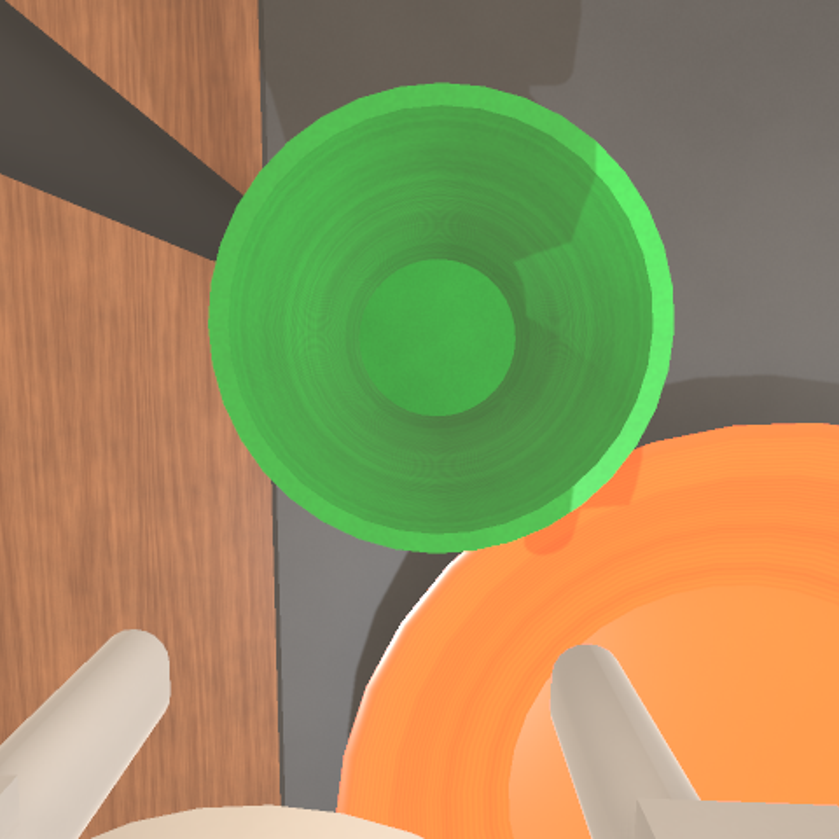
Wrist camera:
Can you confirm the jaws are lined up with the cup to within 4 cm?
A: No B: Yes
A: No
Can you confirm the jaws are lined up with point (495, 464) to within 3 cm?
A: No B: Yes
A: No
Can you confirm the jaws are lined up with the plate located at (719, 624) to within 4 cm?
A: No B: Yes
A: No
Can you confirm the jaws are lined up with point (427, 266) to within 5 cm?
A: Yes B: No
B: No
